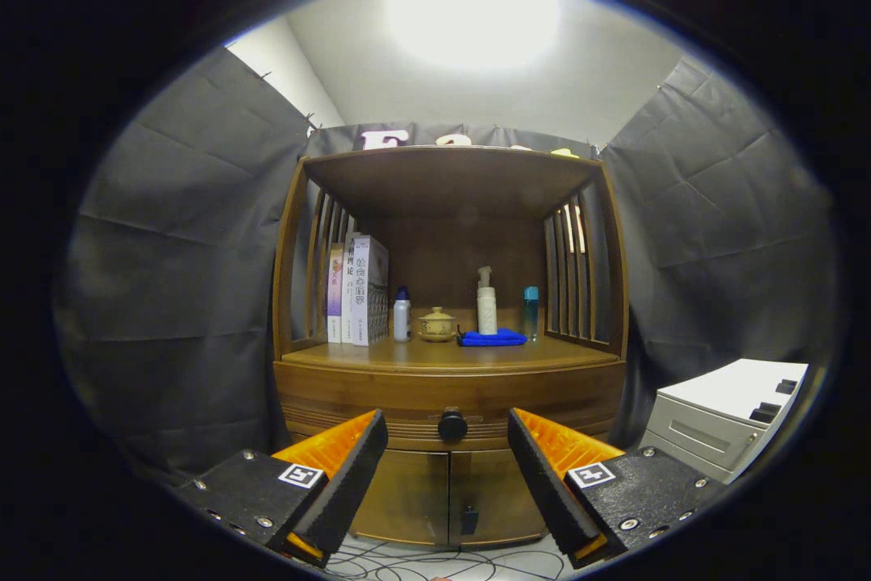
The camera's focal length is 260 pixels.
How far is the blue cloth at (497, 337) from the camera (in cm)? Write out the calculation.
Physical span ≈ 14.1 cm
Opposite edges: (458, 337), (526, 337)
Apparent span = 526 - 458 = 68 px
Distance from the camera = focal length × physical span / apparent span = 260 × 14.1 / 68 = 53.9 cm
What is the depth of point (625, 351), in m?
0.337
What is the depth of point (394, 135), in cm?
123.6
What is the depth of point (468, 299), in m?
0.696
